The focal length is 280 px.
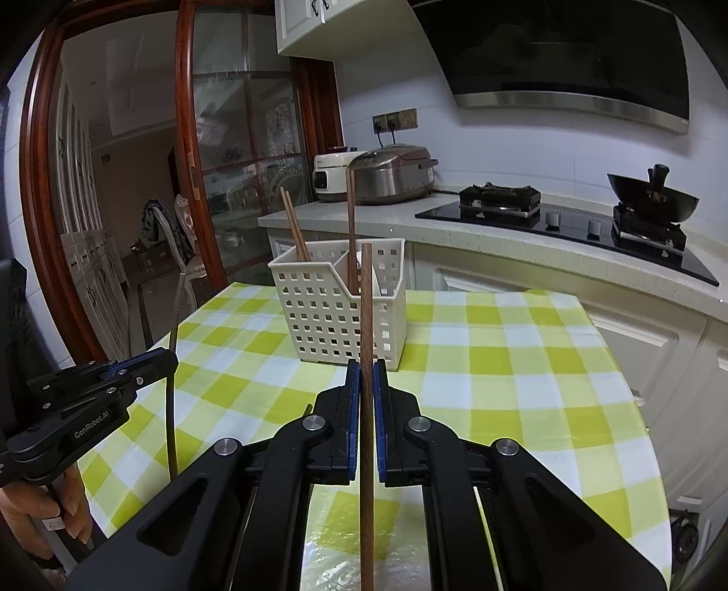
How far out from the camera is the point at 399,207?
2.906 feet

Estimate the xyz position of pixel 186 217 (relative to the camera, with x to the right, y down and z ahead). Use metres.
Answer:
(-2.056, -0.956, 2.649)

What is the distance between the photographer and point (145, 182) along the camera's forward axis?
3539 millimetres

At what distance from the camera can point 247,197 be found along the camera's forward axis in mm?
1238

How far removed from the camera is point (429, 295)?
0.518 metres

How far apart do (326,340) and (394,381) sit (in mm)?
99

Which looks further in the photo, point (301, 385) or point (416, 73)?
point (416, 73)

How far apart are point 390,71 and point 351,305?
4.258ft

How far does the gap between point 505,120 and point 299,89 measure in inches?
43.16

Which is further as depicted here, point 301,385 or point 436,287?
point 436,287

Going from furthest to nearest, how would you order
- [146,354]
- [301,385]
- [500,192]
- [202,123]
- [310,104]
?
[310,104] > [202,123] > [500,192] > [301,385] > [146,354]

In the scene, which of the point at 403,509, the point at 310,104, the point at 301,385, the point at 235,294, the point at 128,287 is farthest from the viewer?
the point at 128,287

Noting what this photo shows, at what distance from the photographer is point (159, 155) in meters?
3.567

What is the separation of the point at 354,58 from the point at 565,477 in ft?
5.643

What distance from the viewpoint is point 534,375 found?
29.8 cm

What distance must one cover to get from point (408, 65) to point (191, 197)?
1144 mm

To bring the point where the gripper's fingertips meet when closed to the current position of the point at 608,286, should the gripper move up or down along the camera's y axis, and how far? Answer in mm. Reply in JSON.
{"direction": "up", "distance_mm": 64}

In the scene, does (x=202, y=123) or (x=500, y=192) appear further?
(x=202, y=123)

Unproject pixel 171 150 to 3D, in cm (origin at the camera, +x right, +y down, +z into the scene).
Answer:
(-364.0, -281.6, 374.7)

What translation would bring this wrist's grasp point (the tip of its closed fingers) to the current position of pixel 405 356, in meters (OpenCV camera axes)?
(0.052, 0.039, 0.244)

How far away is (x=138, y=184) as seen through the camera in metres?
3.406

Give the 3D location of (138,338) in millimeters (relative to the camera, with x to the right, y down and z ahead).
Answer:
(-2109, 353, 1951)

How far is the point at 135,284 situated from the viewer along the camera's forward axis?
3.531 metres

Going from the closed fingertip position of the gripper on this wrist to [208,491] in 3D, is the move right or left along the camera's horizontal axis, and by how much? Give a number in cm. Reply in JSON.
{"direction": "left", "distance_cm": 4.0}

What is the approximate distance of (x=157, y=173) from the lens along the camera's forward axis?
3.691m

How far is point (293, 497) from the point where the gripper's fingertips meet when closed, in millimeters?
80

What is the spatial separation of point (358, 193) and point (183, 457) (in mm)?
958
